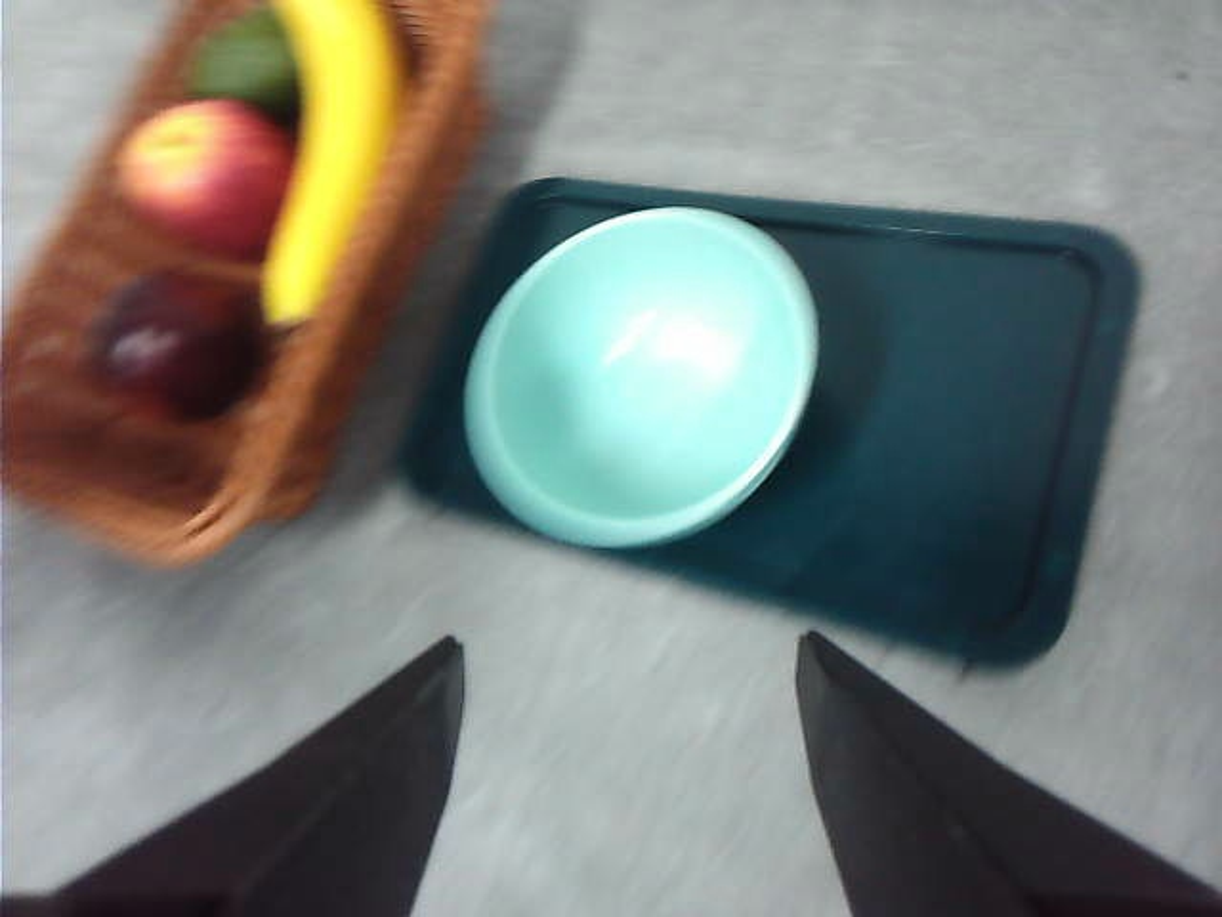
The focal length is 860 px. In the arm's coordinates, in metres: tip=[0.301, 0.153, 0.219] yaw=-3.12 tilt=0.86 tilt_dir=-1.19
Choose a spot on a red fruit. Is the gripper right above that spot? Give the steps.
Red fruit: pixel (207, 174)
Spot straight below the gripper: (844, 767)
Offset right in the picture ≈ -0.244 m
Offset up in the picture ≈ 0.248 m
Picture right, in the arm's axes = (cos(yaw), sin(yaw)) = (cos(-3.12), sin(-3.12)) = (-1.000, -0.022)
Picture up, in the arm's axes = (-sin(yaw), cos(yaw)) = (0.022, -1.000)
Move = offset right × picture right + offset up × picture up = -0.244 × (-1.000, -0.022) + 0.248 × (0.022, -1.000) = (0.249, -0.243) m
Target = tip + move = (0.301, 0.153) + (0.249, -0.243) = (0.550, -0.090) m
Length of the move = √(0.249² + (-0.243)²) = 0.348 m
Lined up (within 0.02 m)? 0.348 ≥ 0.02, so no
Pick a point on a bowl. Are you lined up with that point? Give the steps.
Bowl: pixel (642, 371)
Spot straight below the gripper: (844, 767)
Offset right in the picture ≈ -0.064 m
Offset up in the picture ≈ 0.151 m
Picture right, in the arm's axes = (cos(yaw), sin(yaw)) = (cos(-3.12), sin(-3.12)) = (-1.000, -0.022)
Picture up, in the arm's axes = (-sin(yaw), cos(yaw)) = (0.022, -1.000)
Move = offset right × picture right + offset up × picture up = -0.064 × (-1.000, -0.022) + 0.151 × (0.022, -1.000) = (0.067, -0.150) m
Target = tip + move = (0.301, 0.153) + (0.067, -0.150) = (0.368, 0.003) m
Length of the move = √(0.067² + (-0.150)²) = 0.164 m
Lined up (within 0.02 m)? 0.164 ≥ 0.02, so no
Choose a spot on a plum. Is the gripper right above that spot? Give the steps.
Plum: pixel (174, 344)
Spot straight below the gripper: (844, 767)
Offset right in the picture ≈ -0.257 m
Offset up in the picture ≈ 0.172 m
Picture right, in the arm's axes = (cos(yaw), sin(yaw)) = (cos(-3.12), sin(-3.12)) = (-1.000, -0.022)
Picture up, in the arm's axes = (-sin(yaw), cos(yaw)) = (0.022, -1.000)
Move = offset right × picture right + offset up × picture up = -0.257 × (-1.000, -0.022) + 0.172 × (0.022, -1.000) = (0.261, -0.166) m
Target = tip + move = (0.301, 0.153) + (0.261, -0.166) = (0.562, -0.013) m
Length of the move = √(0.261² + (-0.166)²) = 0.309 m
Lined up (within 0.02 m)? 0.309 ≥ 0.02, so no
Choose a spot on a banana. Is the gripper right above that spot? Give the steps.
Banana: pixel (329, 151)
Spot straight below the gripper: (844, 767)
Offset right in the picture ≈ -0.188 m
Offset up in the picture ≈ 0.253 m
Picture right, in the arm's axes = (cos(yaw), sin(yaw)) = (cos(-3.12), sin(-3.12)) = (-1.000, -0.022)
Picture up, in the arm's axes = (-sin(yaw), cos(yaw)) = (0.022, -1.000)
Move = offset right × picture right + offset up × picture up = -0.188 × (-1.000, -0.022) + 0.253 × (0.022, -1.000) = (0.194, -0.249) m
Target = tip + move = (0.301, 0.153) + (0.194, -0.249) = (0.495, -0.096) m
Length of the move = √(0.194² + (-0.249)²) = 0.316 m
Lined up (within 0.02 m)? 0.316 ≥ 0.02, so no
